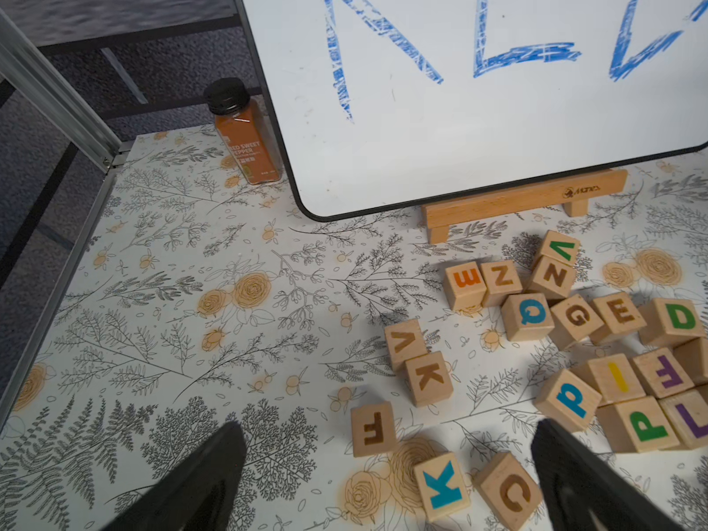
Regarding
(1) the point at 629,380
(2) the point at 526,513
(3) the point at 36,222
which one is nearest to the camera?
(2) the point at 526,513

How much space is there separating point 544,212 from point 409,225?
0.151m

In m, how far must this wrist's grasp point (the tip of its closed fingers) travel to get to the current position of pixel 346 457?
0.166

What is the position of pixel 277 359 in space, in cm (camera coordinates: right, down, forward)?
(-6.8, 8.1, 28.3)

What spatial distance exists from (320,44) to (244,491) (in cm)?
31.5

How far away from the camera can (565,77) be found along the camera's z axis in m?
0.228

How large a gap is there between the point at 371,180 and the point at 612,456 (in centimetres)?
27.7

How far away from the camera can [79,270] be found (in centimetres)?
37.5

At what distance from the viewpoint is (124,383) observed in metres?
0.297

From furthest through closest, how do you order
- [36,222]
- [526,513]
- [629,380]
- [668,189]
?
[36,222]
[668,189]
[629,380]
[526,513]

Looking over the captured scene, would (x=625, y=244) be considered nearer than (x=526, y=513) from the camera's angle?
No

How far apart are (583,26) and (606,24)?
0.061 feet

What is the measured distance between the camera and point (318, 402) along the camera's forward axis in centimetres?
25.8

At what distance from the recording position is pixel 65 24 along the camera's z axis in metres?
0.403

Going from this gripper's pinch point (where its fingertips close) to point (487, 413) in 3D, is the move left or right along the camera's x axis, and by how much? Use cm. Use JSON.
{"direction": "right", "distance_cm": 9.7}

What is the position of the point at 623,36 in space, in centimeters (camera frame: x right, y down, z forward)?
(21.4, -17.1, 21.3)

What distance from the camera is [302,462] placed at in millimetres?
238

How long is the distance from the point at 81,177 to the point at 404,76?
52.4cm

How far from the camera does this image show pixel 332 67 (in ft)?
0.736

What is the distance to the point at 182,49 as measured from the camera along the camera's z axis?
428 mm

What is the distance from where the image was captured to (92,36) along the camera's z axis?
41.3cm

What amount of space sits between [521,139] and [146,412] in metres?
0.399

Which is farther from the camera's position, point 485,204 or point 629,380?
point 485,204

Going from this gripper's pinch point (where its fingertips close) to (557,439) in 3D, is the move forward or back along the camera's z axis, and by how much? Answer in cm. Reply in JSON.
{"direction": "back", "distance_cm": 2.2}

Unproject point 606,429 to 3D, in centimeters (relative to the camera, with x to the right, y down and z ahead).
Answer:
(18.9, 11.5, 20.4)

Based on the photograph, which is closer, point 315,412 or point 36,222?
point 315,412

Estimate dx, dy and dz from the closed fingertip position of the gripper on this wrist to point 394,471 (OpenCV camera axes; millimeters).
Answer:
(21, 95, 129)
